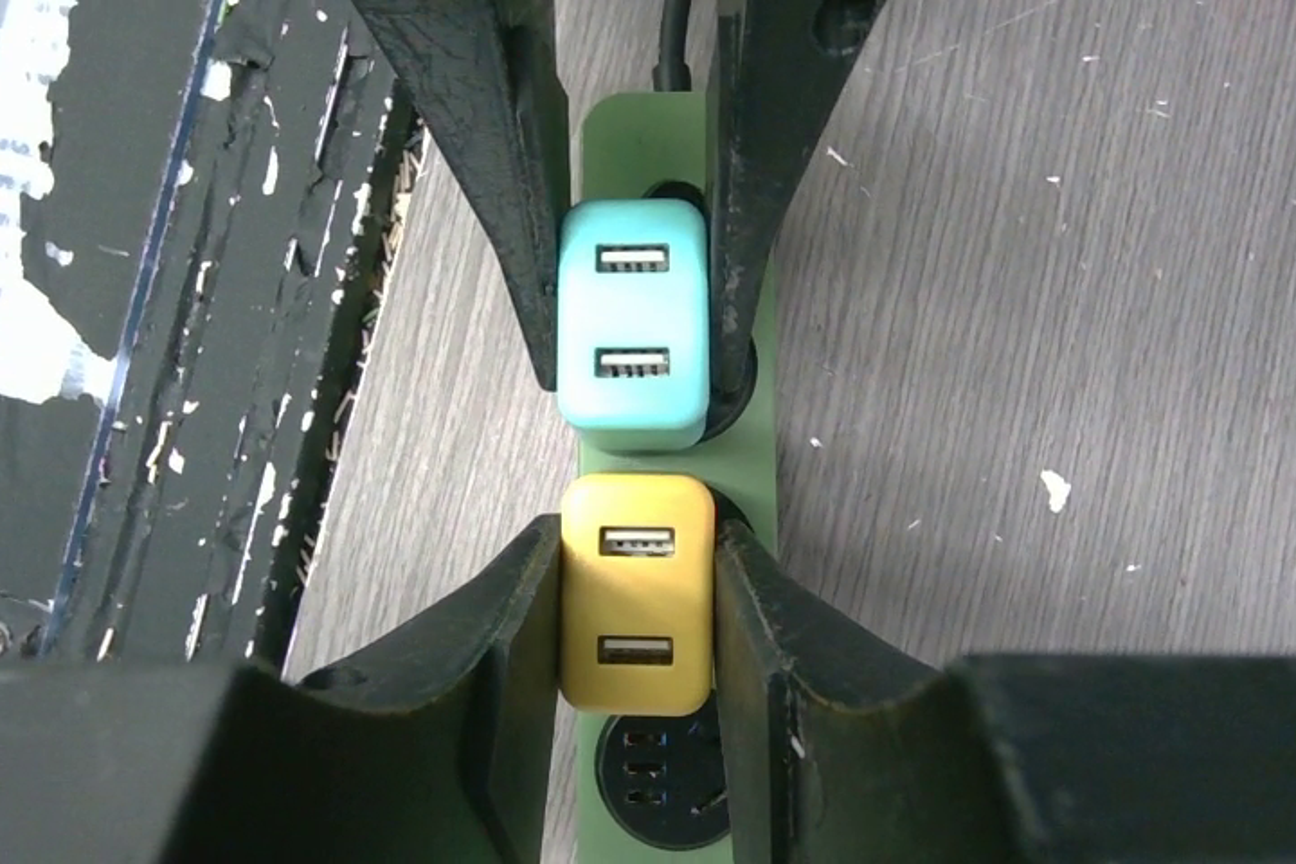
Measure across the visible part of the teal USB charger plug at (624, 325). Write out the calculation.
Physical span: about 2.5 cm
Opposite edges: (557, 325), (706, 325)
Apparent span = 706 - 557 = 149 px
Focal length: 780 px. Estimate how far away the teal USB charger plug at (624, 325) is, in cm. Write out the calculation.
Distance from the camera = focal length * physical span / apparent span = 780 * 2.5 / 149 = 13.1 cm
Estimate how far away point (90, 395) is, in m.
0.224
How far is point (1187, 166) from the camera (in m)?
0.203
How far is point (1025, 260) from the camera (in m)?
0.205
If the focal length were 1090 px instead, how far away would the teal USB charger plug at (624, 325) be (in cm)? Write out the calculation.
Distance from the camera = focal length * physical span / apparent span = 1090 * 2.5 / 149 = 18.3 cm
